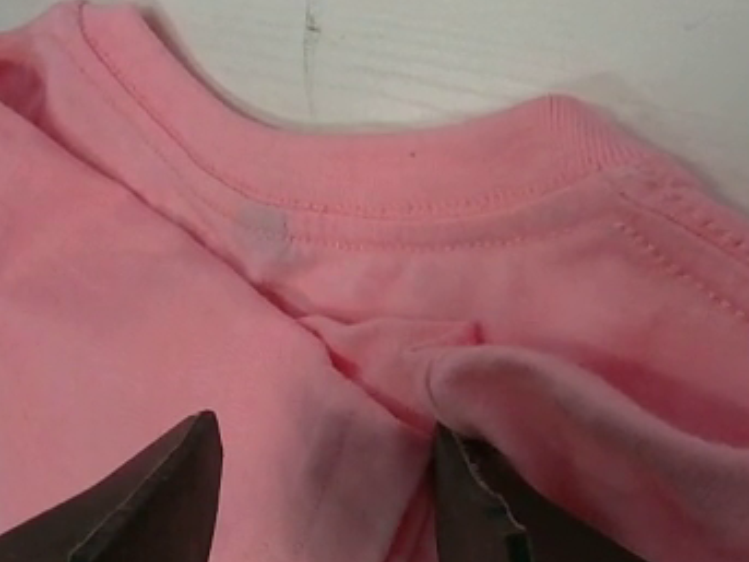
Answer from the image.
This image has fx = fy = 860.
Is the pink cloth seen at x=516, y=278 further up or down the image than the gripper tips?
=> up
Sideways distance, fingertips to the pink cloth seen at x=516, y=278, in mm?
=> 31 mm right
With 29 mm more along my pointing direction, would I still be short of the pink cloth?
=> no
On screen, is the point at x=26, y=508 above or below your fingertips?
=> below
